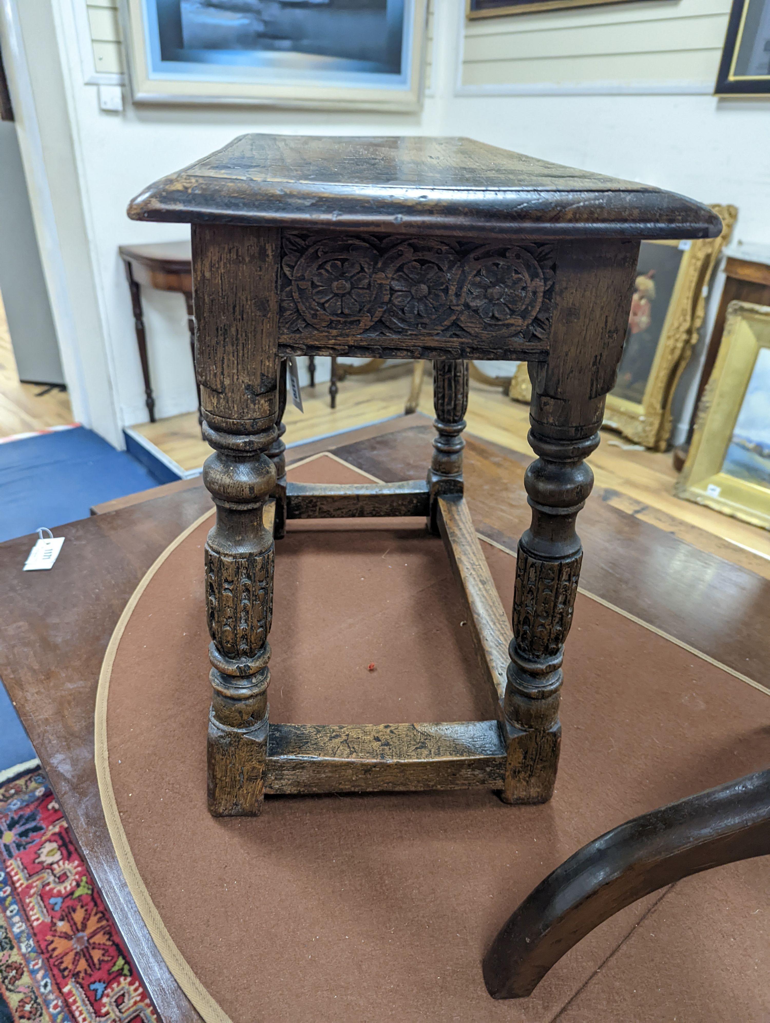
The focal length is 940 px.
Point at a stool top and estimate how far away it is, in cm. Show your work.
Position in the image: (414, 192)
Endpoints: (140, 192), (717, 217)
Apparent size = sqrt((717 - 140)^2 + (217 - 192)^2) = 578 px
Actual size: about 32.0 cm
Depth = focal length * actual size / apparent size = 940 * 32.0 / 578 = 52.0 cm
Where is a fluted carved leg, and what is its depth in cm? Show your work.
Position in the image: (237, 495)
Endpoints: (237, 229), (237, 810)
Apparent size = 810 - 229 = 581 px
Actual size: about 36.7 cm
Depth = focal length * actual size / apparent size = 940 * 36.7 / 581 = 59.4 cm
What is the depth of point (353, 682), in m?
0.828
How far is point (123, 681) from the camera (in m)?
0.821
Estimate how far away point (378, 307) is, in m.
0.558
